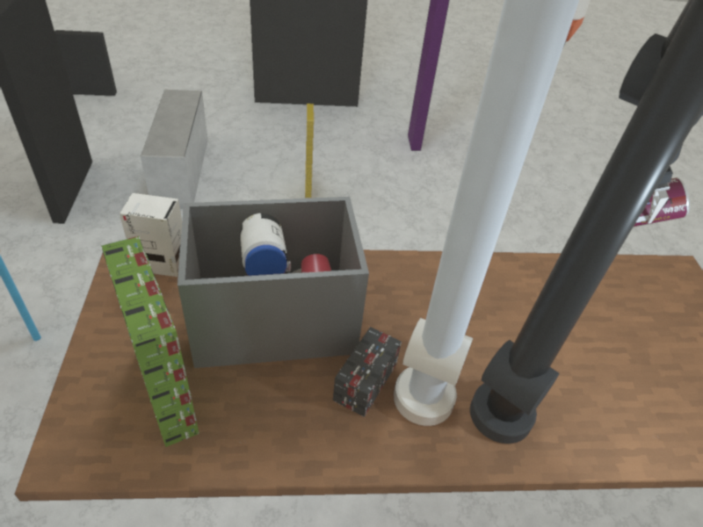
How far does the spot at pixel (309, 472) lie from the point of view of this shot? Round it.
91 centimetres
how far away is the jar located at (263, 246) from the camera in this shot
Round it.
94 centimetres
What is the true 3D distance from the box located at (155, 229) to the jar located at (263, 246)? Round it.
28 centimetres
